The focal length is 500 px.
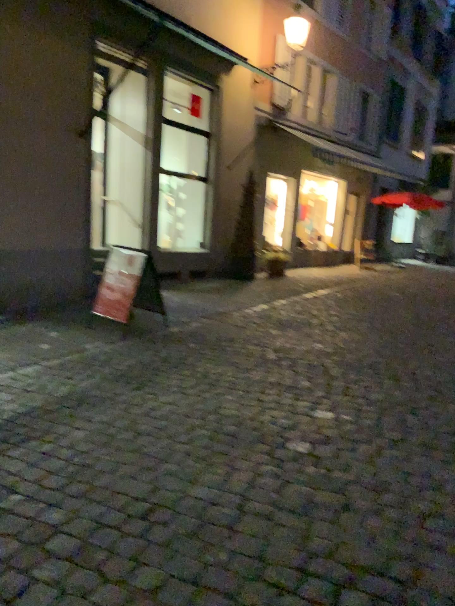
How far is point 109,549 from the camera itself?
209 centimetres

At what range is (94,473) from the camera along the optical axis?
272cm

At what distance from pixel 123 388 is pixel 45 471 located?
134 cm

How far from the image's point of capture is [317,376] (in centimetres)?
435

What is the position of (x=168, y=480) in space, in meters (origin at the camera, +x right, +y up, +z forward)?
(-0.30, -0.96, 2.62)

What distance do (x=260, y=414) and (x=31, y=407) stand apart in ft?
5.54

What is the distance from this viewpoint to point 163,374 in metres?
4.43

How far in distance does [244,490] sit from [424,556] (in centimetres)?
87

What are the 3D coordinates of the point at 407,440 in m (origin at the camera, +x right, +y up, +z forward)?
(1.10, -0.88, 3.07)

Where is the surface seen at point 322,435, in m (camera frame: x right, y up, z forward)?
(0.60, -0.88, 3.16)

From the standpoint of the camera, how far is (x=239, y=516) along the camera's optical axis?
2295mm

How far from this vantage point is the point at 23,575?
6.34ft

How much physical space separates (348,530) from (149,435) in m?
1.44

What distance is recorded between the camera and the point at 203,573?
6.35ft

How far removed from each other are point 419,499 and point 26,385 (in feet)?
10.2

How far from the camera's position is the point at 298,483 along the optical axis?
8.48 feet

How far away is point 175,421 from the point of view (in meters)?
3.41
